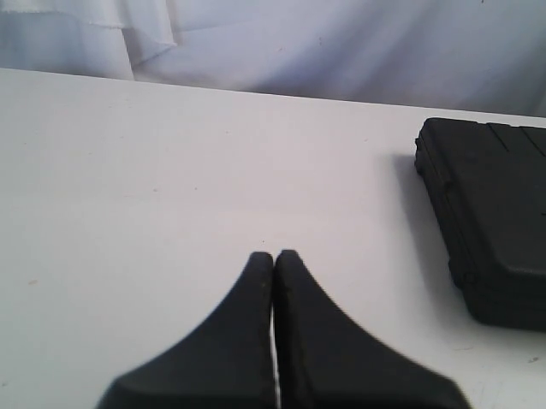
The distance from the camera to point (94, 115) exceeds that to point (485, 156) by 15.3 centimeters.
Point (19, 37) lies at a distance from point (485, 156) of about 79.0 centimeters.
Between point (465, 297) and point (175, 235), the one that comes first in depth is point (465, 297).
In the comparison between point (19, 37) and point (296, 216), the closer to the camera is point (296, 216).
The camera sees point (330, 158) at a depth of 52.2 centimeters.
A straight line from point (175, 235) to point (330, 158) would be 22.4 centimeters long.
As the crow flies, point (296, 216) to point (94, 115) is 34.1 centimeters.
